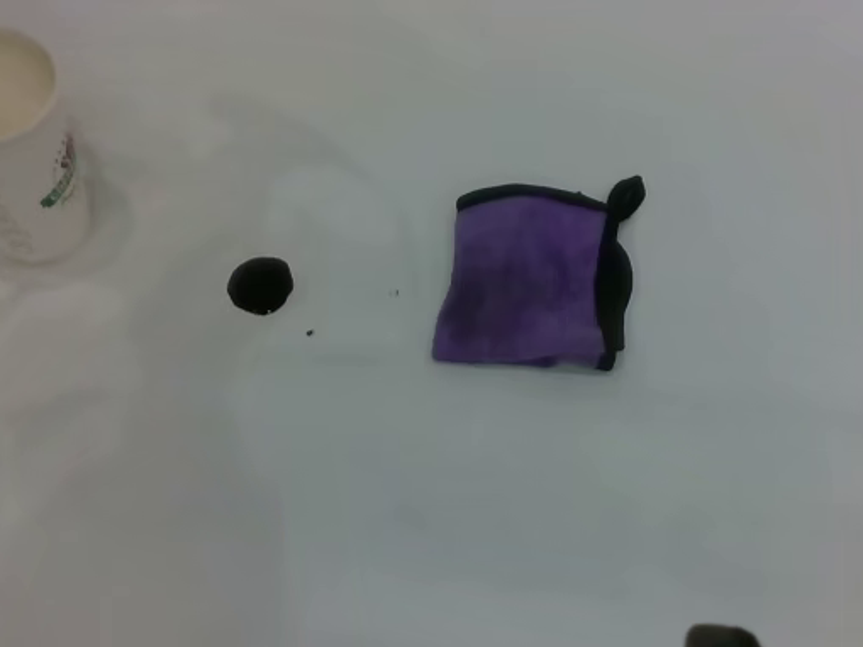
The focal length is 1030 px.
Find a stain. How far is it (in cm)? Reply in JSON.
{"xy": [260, 285], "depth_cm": 61.0}
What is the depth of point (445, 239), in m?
0.622
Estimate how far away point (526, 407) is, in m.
0.558
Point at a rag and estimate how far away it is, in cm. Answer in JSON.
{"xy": [526, 304], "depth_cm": 57.8}
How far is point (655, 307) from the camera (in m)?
0.588
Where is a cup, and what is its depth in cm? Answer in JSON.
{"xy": [11, 160], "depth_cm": 53.6}
